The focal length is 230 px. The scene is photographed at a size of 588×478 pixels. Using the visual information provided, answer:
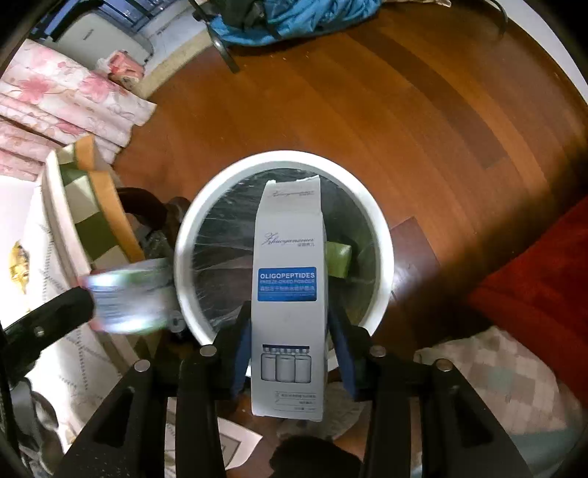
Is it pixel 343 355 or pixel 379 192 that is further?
pixel 379 192

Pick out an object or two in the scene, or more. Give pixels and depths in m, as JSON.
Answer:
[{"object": "white box", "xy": [289, 294], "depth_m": 0.100}, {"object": "bin", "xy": [382, 235], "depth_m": 0.193}]

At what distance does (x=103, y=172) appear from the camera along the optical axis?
293 mm

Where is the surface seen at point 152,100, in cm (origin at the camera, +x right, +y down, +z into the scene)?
(-64.6, -69.4, 73.3)

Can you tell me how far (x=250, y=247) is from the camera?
368 mm

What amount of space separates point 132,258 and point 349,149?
20.12 inches

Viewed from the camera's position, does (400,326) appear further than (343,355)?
Yes

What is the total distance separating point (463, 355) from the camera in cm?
17.8

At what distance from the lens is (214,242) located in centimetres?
29.9

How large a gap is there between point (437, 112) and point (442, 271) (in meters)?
0.397

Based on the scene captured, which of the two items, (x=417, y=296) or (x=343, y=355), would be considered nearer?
(x=343, y=355)

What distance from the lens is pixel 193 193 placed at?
0.595 m

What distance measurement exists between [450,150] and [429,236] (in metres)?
0.222

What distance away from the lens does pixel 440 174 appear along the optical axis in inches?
16.06

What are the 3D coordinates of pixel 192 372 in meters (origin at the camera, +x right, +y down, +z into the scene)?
(-0.033, 0.041, 0.063)

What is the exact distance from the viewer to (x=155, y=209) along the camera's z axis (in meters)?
0.485

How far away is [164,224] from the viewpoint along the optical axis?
0.525 meters

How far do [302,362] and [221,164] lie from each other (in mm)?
593
